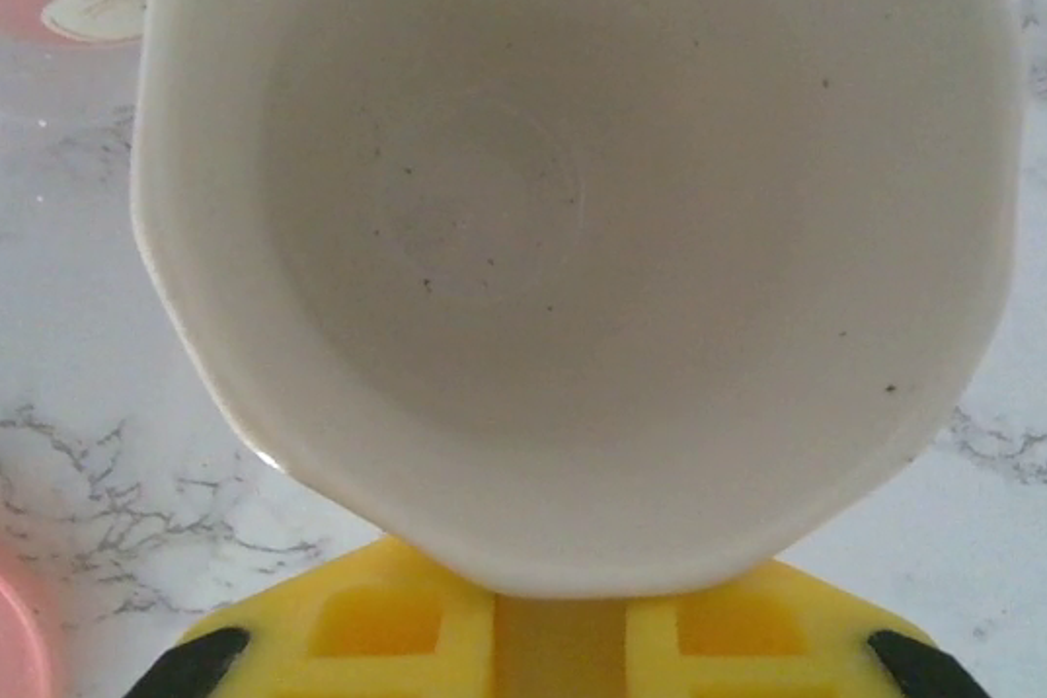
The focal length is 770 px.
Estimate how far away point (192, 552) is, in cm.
16.1
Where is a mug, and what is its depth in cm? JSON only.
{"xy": [578, 172], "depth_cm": 14.2}
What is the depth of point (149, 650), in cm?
15.9
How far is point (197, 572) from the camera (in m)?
0.161
